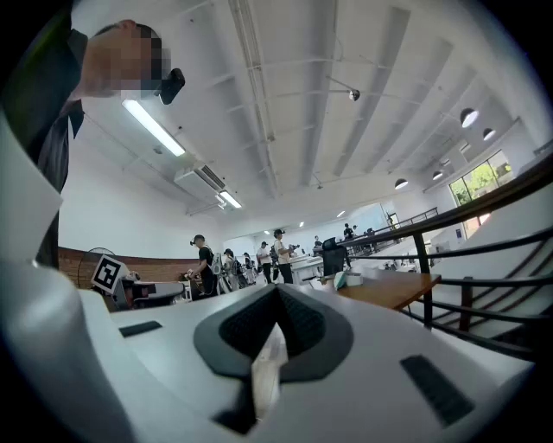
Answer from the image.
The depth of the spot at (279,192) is 5.038m.
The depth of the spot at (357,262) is 4.560m.
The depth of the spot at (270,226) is 5.077m.
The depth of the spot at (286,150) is 3.240m.
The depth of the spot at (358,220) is 5.553m.
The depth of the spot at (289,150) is 3.246m.
